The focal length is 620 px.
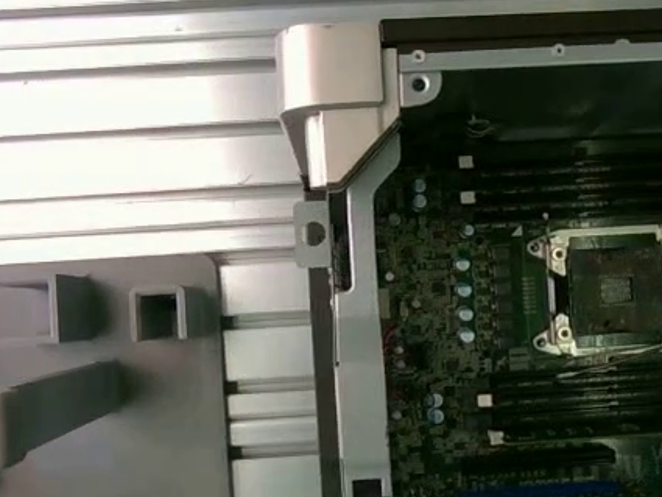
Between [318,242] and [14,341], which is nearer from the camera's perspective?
[318,242]

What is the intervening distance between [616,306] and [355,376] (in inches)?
8.53

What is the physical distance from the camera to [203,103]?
391 mm

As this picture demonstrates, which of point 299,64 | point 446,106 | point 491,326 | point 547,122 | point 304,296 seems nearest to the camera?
point 299,64

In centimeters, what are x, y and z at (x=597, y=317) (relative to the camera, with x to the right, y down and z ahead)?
(15.6, 4.0, 35.4)

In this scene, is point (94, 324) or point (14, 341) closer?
point (14, 341)

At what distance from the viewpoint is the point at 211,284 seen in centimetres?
37.8

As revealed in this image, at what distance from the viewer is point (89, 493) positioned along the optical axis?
368 mm

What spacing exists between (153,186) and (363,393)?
0.23 metres

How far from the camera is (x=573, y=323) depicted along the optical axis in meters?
0.35

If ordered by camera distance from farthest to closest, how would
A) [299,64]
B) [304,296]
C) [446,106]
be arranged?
[304,296] > [446,106] > [299,64]

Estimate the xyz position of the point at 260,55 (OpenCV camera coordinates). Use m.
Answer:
(-0.043, -0.120, 0.393)

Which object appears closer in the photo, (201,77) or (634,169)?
(634,169)

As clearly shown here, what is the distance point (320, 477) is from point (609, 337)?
0.19 m

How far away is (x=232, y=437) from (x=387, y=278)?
0.14 meters

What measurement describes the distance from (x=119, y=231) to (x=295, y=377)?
5.55 inches

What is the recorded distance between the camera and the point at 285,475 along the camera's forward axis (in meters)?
0.37

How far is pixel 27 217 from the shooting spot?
0.39 metres

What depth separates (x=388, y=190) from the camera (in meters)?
0.37

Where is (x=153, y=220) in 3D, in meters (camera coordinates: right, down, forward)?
(-0.109, -0.017, 0.387)

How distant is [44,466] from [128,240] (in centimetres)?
14.5

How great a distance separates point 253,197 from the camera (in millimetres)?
386

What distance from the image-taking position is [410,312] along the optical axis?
358 millimetres
